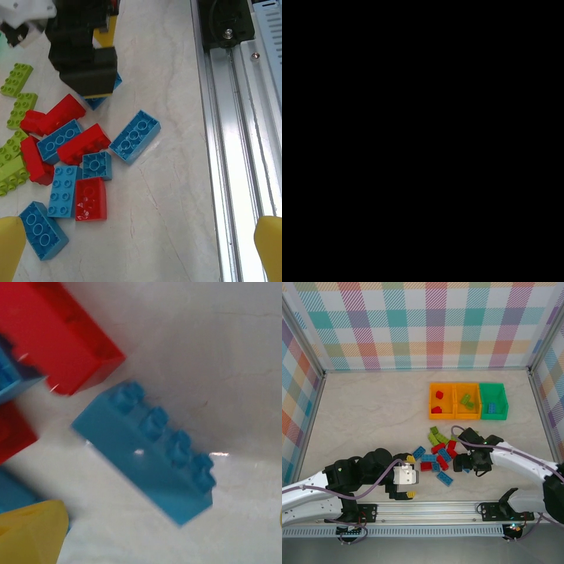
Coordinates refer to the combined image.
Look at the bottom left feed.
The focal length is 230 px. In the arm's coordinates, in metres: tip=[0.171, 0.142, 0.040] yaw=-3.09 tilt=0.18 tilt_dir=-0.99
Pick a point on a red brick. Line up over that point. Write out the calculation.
Red brick: at (54, 335)
Where the gripper would land: (174, 504)
Offset right in the image ~ -0.041 m
Offset up in the image ~ 0.067 m
Image right, in the arm's axes = (cos(yaw), sin(yaw)) = (cos(-3.09), sin(-3.09)) = (-0.999, -0.052)
Image up, in the arm's axes = (-sin(yaw), cos(yaw)) = (0.052, -0.999)
Move = offset right * image right + offset up * image up = -0.041 * (-0.999, -0.052) + 0.067 * (0.052, -0.999) = (0.044, -0.065) m
New position = tip + move = (0.171, 0.142) + (0.044, -0.065) = (0.215, 0.077) m
Length of the move = sqrt(0.044**2 + (-0.065)**2) = 0.078 m
Lined up to begin with (within 0.02 m)? 0.078 >= 0.02, so no
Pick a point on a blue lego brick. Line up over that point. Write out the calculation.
Blue lego brick: at (148, 452)
Where the gripper would land: (174, 504)
Offset right in the image ~ -0.010 m
Offset up in the image ~ 0.024 m
Image right, in the arm's axes = (cos(yaw), sin(yaw)) = (cos(-3.09), sin(-3.09)) = (-0.999, -0.052)
Image up, in the arm's axes = (-sin(yaw), cos(yaw)) = (0.052, -0.999)
Move = offset right * image right + offset up * image up = -0.010 * (-0.999, -0.052) + 0.024 * (0.052, -0.999) = (0.011, -0.023) m
New position = tip + move = (0.171, 0.142) + (0.011, -0.023) = (0.182, 0.119) m
Length of the move = sqrt(0.011**2 + (-0.023)**2) = 0.025 m
Lined up to begin with (within 0.02 m)? 0.025 >= 0.02, so no
